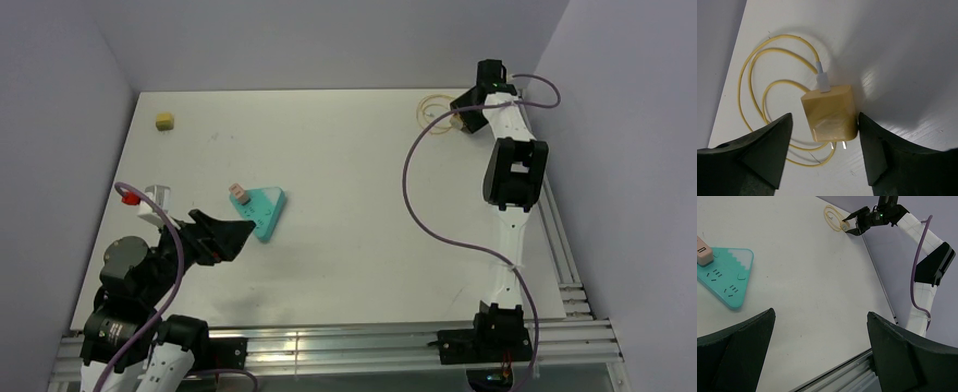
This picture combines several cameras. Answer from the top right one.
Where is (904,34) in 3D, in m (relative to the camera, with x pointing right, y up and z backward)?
(0.050, 0.043, -0.109)

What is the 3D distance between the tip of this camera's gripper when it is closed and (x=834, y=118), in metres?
0.025

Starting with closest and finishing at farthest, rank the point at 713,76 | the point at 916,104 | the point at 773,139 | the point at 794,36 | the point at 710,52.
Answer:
1. the point at 773,139
2. the point at 916,104
3. the point at 794,36
4. the point at 710,52
5. the point at 713,76

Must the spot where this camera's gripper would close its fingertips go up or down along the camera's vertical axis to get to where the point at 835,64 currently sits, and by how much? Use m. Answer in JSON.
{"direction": "up", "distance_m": 0.047}

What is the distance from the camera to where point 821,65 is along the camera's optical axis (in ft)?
0.469

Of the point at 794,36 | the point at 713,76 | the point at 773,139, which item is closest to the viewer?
the point at 773,139

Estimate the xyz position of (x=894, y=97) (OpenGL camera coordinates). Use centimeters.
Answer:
(5.1, 0.0, -12.8)

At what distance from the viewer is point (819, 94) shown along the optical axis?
13.1 cm

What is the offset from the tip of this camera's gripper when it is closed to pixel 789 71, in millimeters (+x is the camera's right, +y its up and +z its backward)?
(-38, 45, -15)

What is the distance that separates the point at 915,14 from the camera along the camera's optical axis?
102 mm

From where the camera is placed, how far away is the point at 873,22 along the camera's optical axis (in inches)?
4.49

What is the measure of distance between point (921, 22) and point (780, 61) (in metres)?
0.126

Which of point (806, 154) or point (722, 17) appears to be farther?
point (806, 154)

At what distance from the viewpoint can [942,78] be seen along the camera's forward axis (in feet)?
0.358

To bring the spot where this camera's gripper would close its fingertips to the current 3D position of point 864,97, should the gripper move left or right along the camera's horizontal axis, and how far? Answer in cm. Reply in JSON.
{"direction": "right", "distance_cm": 3.5}

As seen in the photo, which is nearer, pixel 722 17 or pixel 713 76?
pixel 722 17

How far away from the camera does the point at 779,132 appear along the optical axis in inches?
4.46

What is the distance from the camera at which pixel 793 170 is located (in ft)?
0.768

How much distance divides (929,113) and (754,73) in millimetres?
182

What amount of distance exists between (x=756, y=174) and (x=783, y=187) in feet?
0.736

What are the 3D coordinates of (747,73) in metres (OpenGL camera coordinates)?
(-0.102, 0.028, -0.193)

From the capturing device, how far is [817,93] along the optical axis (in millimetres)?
139

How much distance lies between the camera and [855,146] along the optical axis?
0.543ft

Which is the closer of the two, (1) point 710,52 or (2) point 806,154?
(1) point 710,52

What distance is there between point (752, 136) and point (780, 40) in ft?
0.325

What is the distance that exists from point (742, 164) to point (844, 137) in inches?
3.12
